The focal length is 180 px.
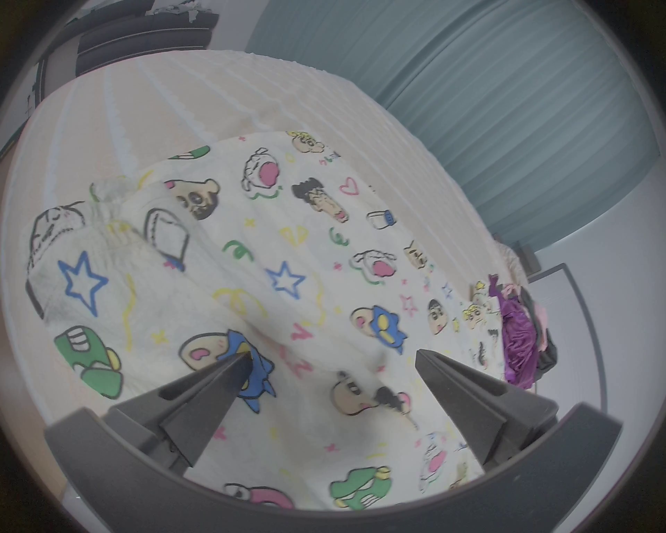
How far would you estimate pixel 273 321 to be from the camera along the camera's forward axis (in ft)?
0.330

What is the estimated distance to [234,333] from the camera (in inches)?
3.35

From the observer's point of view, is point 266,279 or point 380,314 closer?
point 266,279

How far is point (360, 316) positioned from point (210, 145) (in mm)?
199

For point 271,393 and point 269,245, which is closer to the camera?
point 271,393

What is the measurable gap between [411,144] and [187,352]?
0.875 m

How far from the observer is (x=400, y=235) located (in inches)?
8.56

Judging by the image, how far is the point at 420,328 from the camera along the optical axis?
17.0 centimetres

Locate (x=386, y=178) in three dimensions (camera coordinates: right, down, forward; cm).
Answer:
(9.6, -15.7, 29.2)

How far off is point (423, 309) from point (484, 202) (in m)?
1.468

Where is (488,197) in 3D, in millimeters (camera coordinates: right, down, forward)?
(1173, -515, 1027)

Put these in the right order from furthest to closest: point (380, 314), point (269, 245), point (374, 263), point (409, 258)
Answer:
point (409, 258)
point (374, 263)
point (380, 314)
point (269, 245)

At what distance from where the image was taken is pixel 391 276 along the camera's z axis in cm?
18.0

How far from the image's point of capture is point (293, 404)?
0.082 m

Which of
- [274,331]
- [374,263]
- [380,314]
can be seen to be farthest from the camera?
[374,263]

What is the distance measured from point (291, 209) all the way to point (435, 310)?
0.195 metres

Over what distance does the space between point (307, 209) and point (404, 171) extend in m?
0.336

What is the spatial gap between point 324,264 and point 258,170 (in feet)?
0.337

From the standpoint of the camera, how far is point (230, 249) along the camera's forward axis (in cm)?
10.3

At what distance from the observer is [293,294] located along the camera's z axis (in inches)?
4.58

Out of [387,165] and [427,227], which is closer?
[427,227]

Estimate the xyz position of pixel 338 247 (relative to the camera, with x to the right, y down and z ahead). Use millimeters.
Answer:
(5, -17, 157)

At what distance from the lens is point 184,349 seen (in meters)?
0.065
